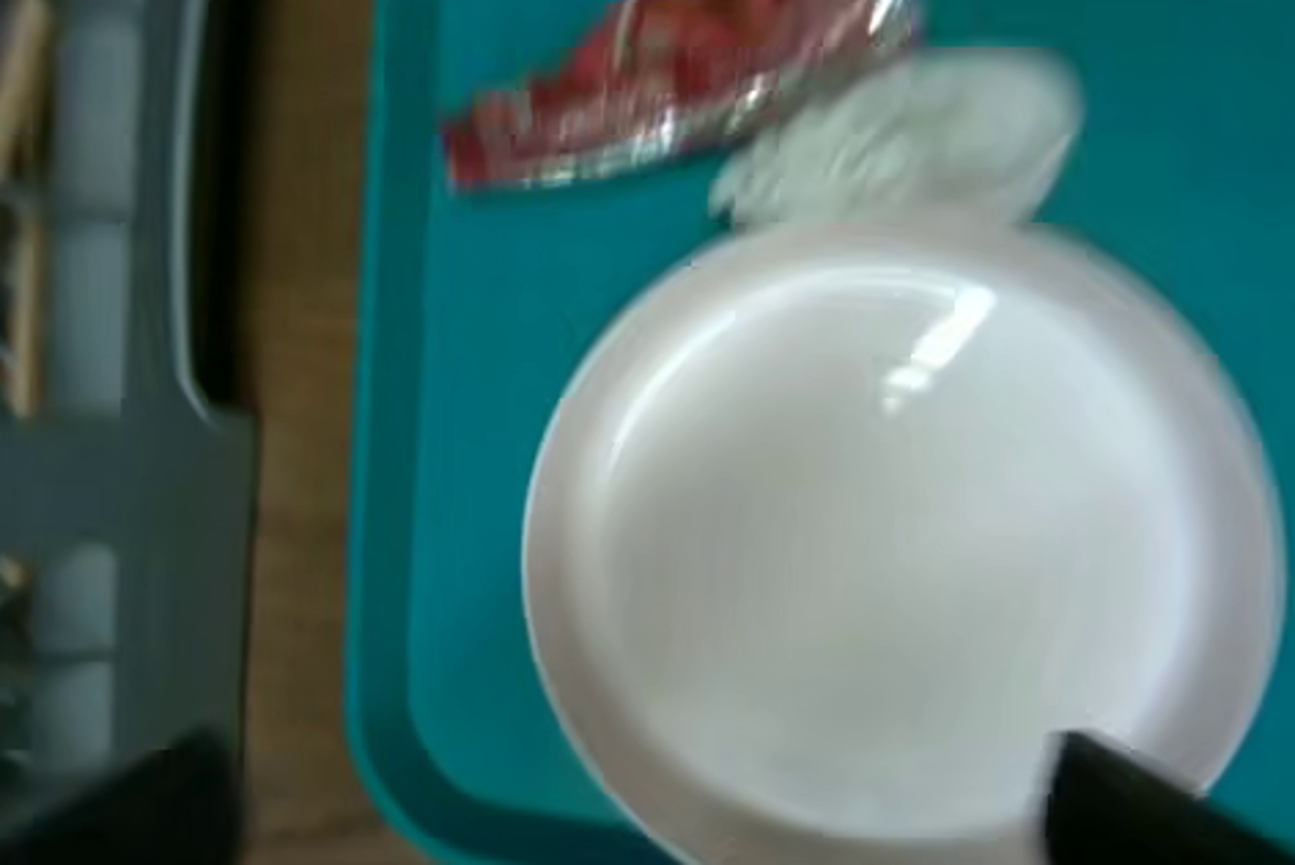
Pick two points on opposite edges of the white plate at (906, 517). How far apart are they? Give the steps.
Actual size ≈ 19.9 cm
Edge pixels: (529, 599), (1279, 551)
Apparent size = √((1279 - 529)² + (599 - 551)²) = 752 px
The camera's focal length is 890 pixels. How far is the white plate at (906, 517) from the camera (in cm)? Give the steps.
Distance = focal length · actual size / apparent size = 890 · 19.9 / 752 = 23.6 cm
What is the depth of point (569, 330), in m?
0.265
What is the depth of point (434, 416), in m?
0.274
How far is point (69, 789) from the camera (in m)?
0.229
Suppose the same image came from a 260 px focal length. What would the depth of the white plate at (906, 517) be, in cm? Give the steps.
Distance = focal length · actual size / apparent size = 260 · 19.9 / 752 = 6.9 cm
